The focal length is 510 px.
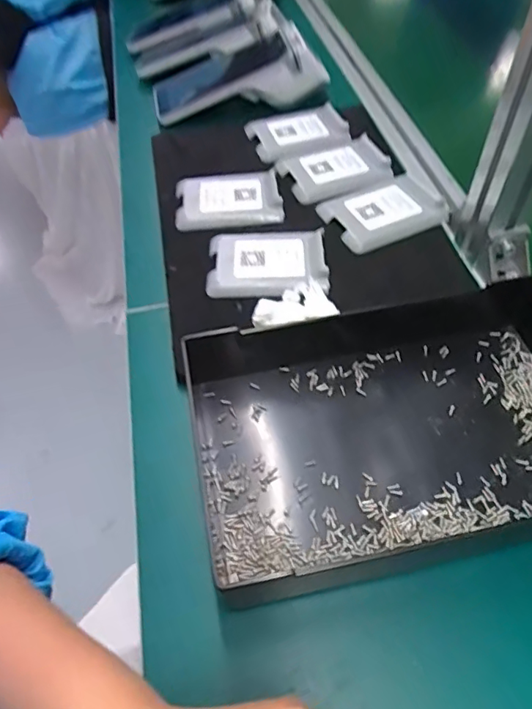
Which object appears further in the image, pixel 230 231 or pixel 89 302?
pixel 89 302

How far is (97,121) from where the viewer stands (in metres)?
1.128

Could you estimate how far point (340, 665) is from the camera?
0.888 feet

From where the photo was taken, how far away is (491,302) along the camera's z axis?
375mm

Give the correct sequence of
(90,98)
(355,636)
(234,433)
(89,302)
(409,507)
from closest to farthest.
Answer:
(355,636) < (409,507) < (234,433) < (90,98) < (89,302)

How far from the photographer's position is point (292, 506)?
319 mm

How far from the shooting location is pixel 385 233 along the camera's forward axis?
46.7 centimetres

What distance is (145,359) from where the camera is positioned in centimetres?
40.9

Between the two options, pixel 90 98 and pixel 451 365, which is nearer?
pixel 451 365

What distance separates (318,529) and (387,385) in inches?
4.68

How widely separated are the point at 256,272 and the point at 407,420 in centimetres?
18.0

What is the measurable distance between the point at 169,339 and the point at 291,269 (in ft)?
0.386

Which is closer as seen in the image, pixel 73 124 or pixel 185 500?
pixel 185 500

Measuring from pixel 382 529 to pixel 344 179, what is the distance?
0.348 m

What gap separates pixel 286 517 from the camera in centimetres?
31.6

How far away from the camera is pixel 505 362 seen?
37.7 cm

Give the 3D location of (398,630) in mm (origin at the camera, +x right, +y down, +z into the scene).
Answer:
(72, 150, 280)

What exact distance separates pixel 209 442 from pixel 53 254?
4.616 feet

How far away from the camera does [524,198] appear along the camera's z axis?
39.9 centimetres

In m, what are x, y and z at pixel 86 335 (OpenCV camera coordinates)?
(-0.523, -0.055, 1.501)

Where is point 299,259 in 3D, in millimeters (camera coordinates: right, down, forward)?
(29, -81, 442)

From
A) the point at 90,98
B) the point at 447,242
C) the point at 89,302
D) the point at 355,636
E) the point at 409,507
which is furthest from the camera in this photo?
the point at 89,302

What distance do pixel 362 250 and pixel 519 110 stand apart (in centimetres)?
15.7
